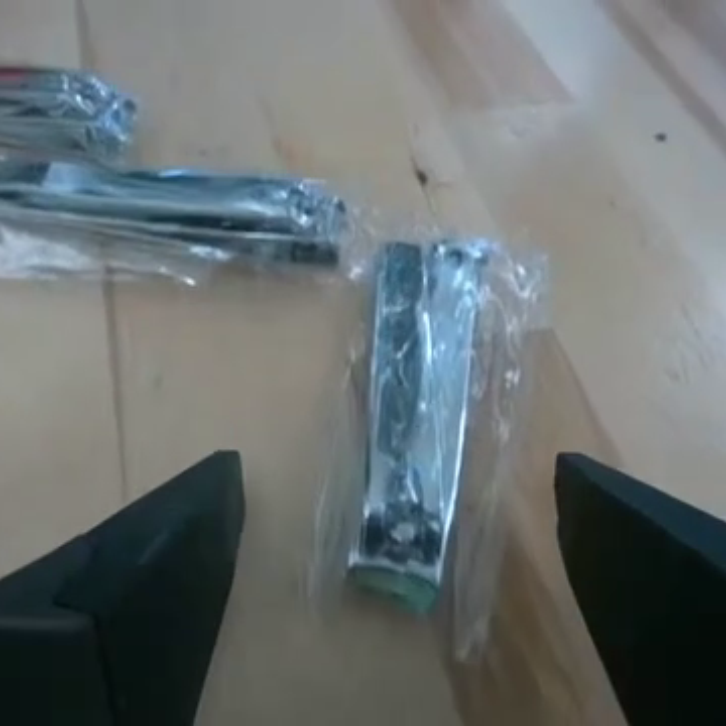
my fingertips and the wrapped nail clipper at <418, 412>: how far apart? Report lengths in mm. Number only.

13

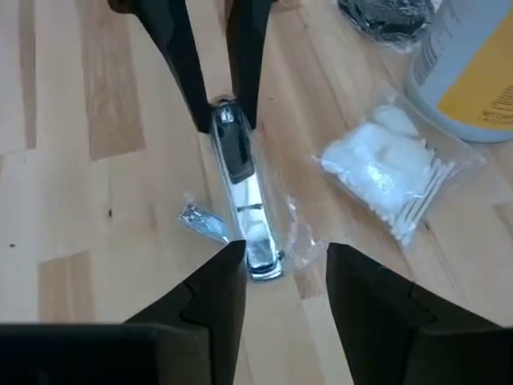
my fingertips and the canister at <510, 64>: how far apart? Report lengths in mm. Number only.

193

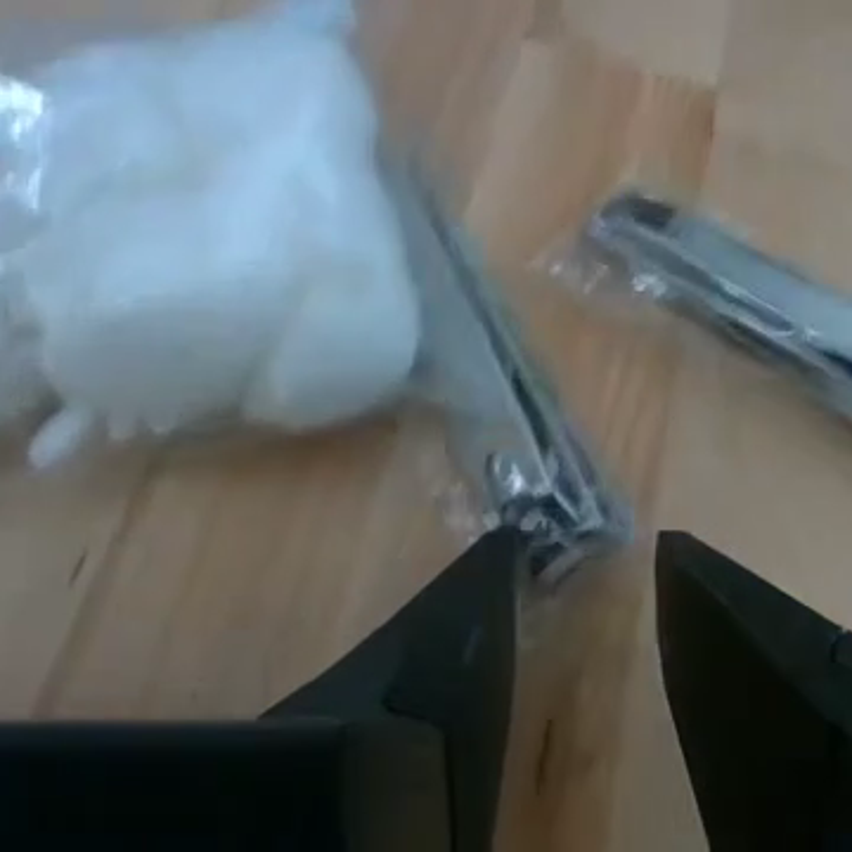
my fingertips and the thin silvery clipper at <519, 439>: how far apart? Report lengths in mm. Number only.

24

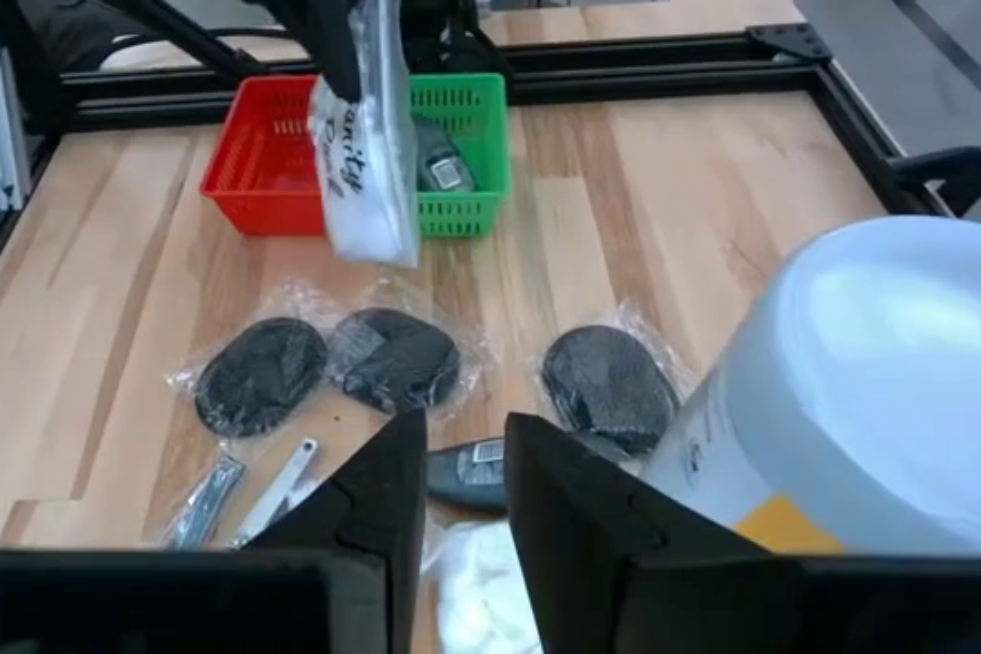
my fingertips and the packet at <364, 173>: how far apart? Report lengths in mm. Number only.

147

